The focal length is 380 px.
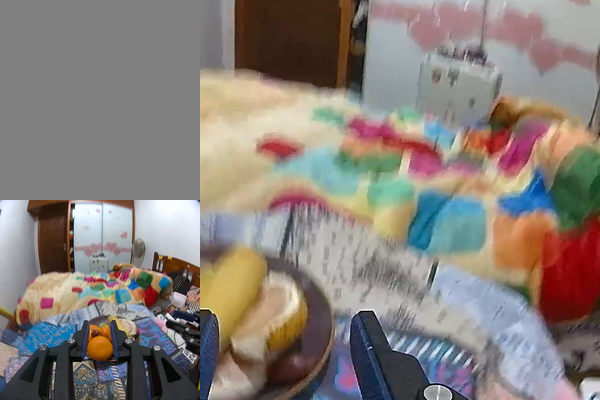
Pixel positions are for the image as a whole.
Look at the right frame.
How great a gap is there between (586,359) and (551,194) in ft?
0.988

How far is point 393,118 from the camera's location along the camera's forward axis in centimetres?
109.3

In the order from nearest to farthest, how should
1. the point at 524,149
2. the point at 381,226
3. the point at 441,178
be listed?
the point at 381,226 → the point at 441,178 → the point at 524,149

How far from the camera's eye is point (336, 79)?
79.63 inches

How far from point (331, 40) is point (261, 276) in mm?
2513

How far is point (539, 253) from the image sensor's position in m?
0.548

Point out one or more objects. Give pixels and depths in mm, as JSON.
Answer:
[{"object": "pale cut fruit", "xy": [277, 315], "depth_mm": 225}, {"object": "plate", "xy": [314, 352], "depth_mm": 246}]

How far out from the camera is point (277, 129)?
74.3 cm

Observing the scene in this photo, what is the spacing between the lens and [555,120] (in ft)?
3.147

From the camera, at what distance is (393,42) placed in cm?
195.9

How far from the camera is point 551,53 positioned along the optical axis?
189.5cm

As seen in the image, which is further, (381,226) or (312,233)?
(381,226)

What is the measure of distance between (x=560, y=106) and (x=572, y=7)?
0.563 meters

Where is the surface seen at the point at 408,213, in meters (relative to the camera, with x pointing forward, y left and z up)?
(0.573, -0.013, -0.020)

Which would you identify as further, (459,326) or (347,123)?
(347,123)

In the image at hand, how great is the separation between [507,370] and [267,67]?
8.761 feet

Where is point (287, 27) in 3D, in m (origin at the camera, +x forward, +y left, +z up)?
(2.446, 0.716, 1.240)

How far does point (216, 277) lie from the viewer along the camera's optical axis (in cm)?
23.4
